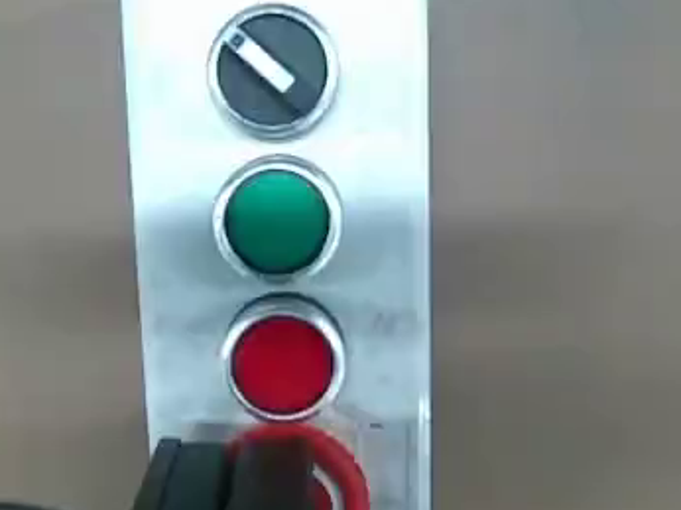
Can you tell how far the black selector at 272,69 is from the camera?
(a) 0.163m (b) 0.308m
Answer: a
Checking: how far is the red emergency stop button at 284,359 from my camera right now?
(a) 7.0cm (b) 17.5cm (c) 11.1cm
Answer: b
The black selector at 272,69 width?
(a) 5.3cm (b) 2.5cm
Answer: b
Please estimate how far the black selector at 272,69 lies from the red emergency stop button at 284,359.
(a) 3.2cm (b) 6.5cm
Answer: b
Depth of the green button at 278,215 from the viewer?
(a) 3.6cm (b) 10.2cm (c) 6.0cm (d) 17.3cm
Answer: d
